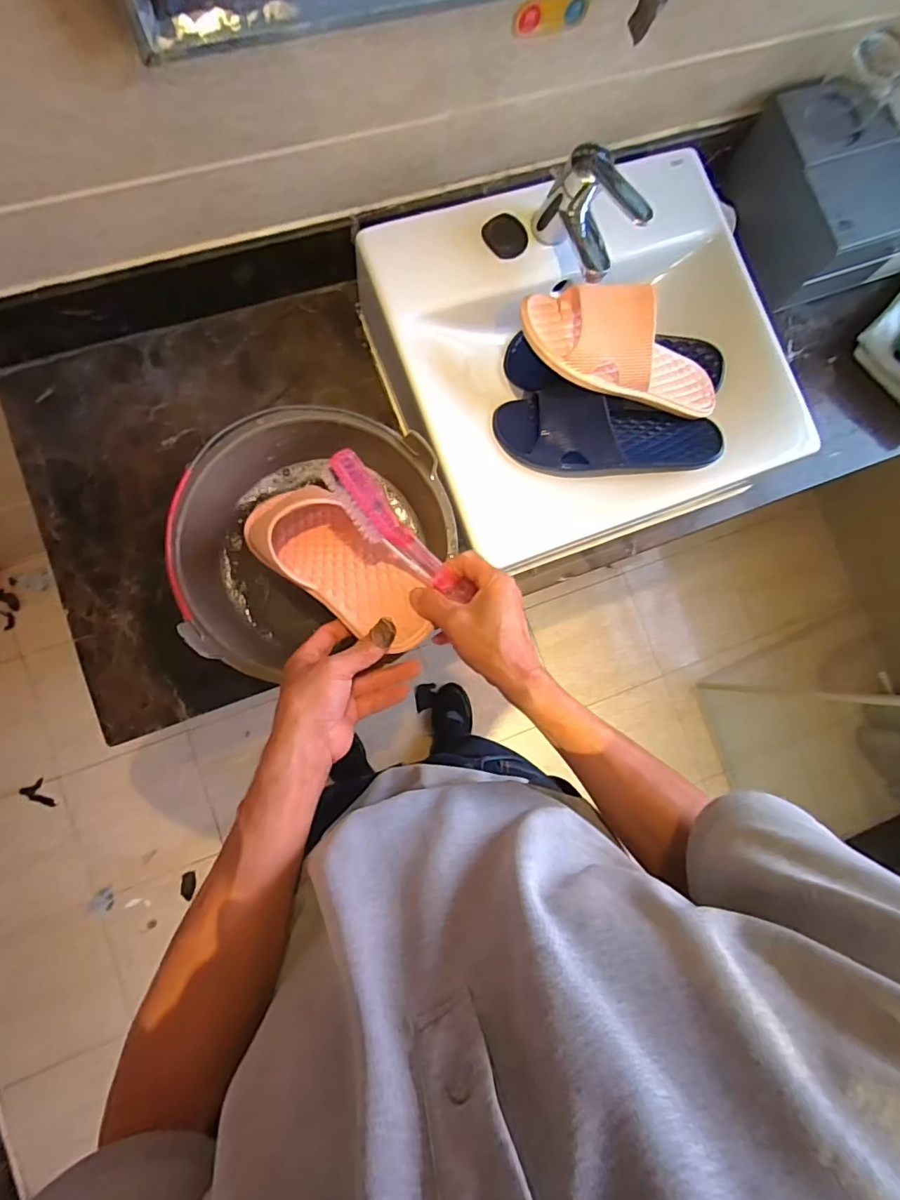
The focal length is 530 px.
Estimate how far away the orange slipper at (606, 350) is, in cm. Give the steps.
Opposite edges: (521, 324), (710, 379)
Physical size across the view: about 21.6 cm
Size in pixels = sqrt((710 - 521)^2 + (379 - 324)^2) = 197 px
Distance = focal length * physical size / size in pixels = 530 * 21.6 / 197 = 58.1 cm
